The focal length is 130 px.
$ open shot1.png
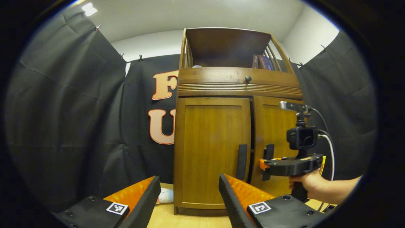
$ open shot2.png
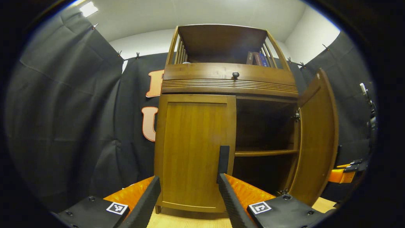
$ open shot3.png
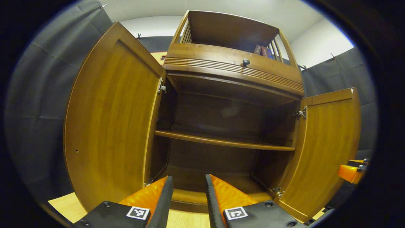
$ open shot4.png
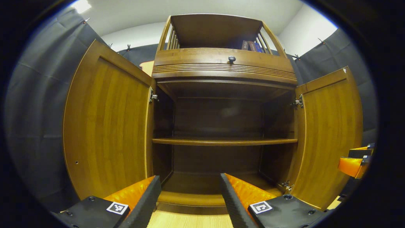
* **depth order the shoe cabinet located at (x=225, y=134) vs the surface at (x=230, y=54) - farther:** the shoe cabinet located at (x=225, y=134)
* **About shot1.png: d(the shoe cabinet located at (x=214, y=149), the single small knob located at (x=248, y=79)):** 33.4 centimeters
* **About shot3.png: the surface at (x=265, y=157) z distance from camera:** 59.9 centimeters
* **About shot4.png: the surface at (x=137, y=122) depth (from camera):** 30.9 centimeters
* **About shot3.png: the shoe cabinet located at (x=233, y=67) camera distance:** 39.8 centimeters
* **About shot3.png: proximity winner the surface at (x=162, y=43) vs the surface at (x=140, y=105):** the surface at (x=140, y=105)
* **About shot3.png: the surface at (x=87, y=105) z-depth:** 12.3 centimeters
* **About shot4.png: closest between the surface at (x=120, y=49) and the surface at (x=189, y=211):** the surface at (x=189, y=211)
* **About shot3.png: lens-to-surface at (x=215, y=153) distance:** 69.8 centimeters
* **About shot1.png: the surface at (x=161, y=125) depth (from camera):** 94.1 centimeters
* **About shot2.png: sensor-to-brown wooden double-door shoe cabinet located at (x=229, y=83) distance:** 44.6 centimeters
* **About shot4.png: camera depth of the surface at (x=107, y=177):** 16.7 centimeters
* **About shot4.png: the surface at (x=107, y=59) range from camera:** 17.1 centimeters
